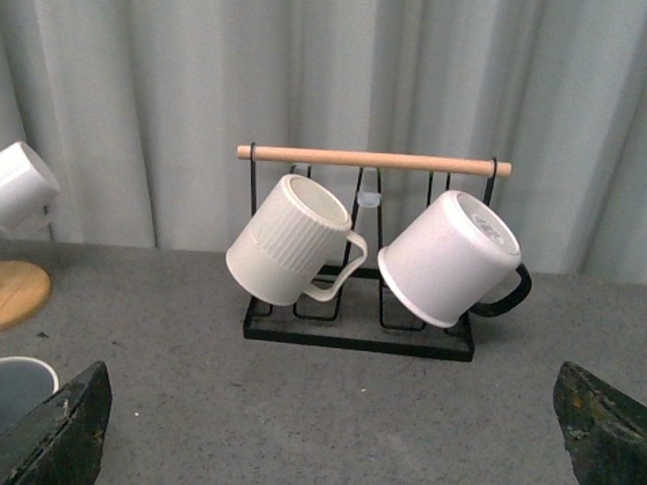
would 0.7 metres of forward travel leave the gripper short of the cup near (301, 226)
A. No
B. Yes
A
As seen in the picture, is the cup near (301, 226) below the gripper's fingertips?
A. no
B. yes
A
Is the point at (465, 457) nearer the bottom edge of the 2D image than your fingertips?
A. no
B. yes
B
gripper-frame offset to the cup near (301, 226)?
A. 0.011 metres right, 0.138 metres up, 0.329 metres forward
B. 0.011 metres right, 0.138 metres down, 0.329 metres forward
B
